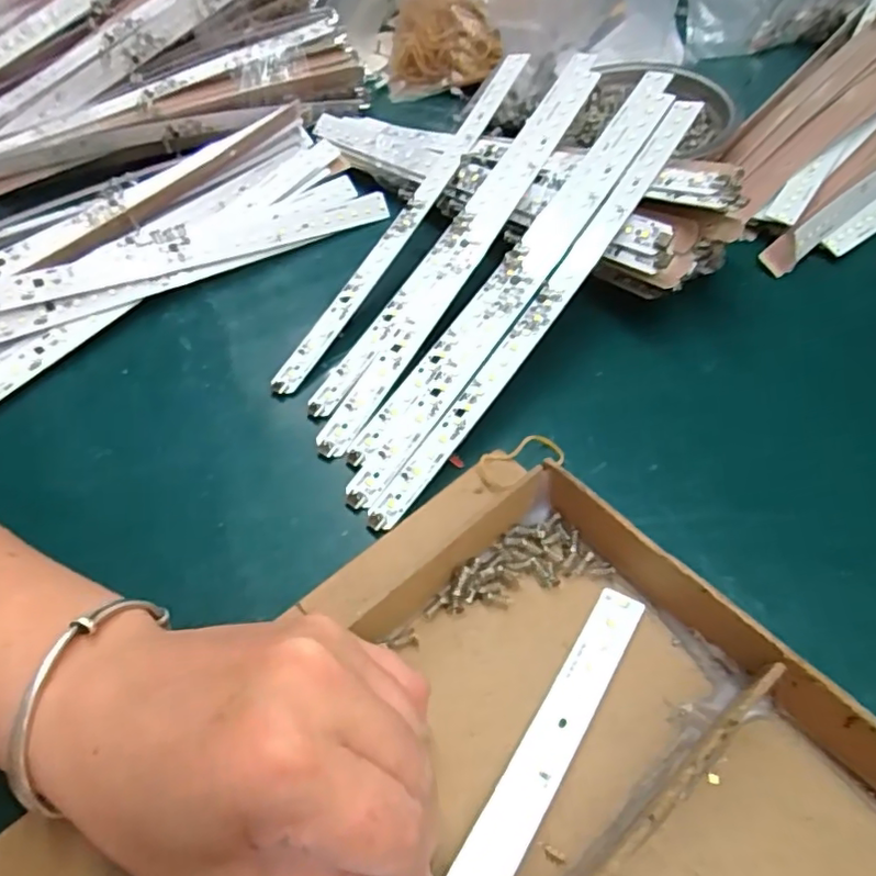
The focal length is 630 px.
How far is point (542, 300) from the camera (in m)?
0.318
